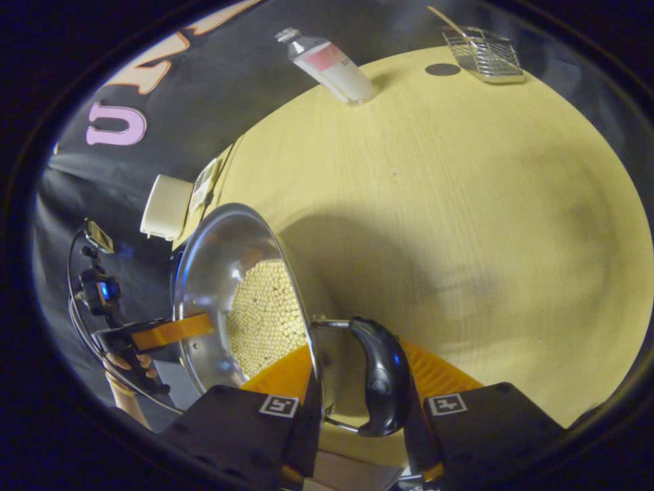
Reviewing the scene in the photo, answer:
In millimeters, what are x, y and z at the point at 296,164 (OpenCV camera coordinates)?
(-50, -142, 314)

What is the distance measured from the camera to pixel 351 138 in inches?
10.13

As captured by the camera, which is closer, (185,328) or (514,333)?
(514,333)

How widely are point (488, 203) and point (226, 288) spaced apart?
0.326 metres

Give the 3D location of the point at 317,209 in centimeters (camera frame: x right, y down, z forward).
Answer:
(-1.3, -5.1, 26.5)

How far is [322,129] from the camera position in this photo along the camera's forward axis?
0.301 meters

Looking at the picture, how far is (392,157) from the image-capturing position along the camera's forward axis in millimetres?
215

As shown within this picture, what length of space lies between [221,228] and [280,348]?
0.162m

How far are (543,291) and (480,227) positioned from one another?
3.36 inches

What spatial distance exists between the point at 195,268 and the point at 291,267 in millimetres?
215

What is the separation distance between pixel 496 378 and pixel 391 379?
5.29 inches

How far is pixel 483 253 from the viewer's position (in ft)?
0.475

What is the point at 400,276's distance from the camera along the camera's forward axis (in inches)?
7.32

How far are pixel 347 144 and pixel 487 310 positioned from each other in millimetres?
266

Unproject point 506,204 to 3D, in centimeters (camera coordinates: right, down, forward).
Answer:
(15.1, -4.2, 13.7)

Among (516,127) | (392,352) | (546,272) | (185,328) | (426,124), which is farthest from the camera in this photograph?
(185,328)

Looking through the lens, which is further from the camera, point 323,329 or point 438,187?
point 438,187

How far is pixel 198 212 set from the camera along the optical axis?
569 millimetres

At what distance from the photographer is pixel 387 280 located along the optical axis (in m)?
0.193

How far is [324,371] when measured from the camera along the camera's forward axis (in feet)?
0.318

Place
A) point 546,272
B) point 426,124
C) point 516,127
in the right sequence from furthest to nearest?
point 426,124
point 516,127
point 546,272

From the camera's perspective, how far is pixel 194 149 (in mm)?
516

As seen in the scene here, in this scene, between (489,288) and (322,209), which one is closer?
(489,288)
